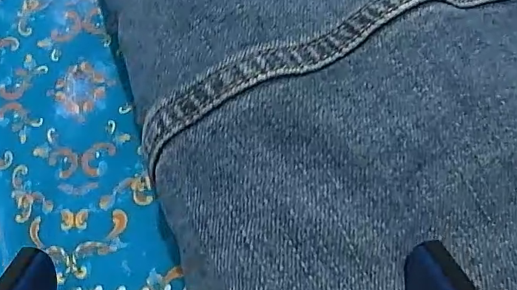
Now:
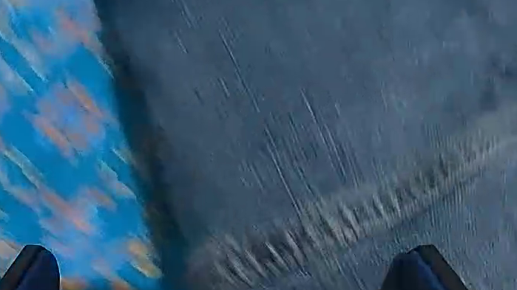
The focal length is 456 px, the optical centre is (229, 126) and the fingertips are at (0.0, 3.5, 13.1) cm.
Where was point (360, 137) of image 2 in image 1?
[278, 6]
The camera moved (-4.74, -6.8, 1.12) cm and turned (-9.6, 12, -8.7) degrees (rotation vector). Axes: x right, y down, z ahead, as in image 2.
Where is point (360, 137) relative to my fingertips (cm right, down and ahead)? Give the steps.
Match in image 1: (278, 6)
Lens distortion: small
With the camera's turn undone = (278, 6) rotated by (9.6, -12, 8.7) degrees = (207, -77)
Parallax in y = -77 - 137 = -214 px
Pixels from centre = -77 - 126 = -203 px
Depth = (focal length * move down - pixels from centre * move ahead) / parallax = (456 * (-6.8) - (-203) * 1.12) / (-214) = (-3100.8 - (-227.36)) / (-214) = -2873.44 / (-214) = 13.4 cm
Right of the camera ≈ 4.0 cm
Down from the camera ≈ 0.3 cm
From the fingertips = (right, down, depth) - fingertips = (4.0, 0.3, 13.4) - (0.0, 3.5, 13.1) = (4.0, -3.2, 0.3) cm
Is that point where the fingertips would close? no
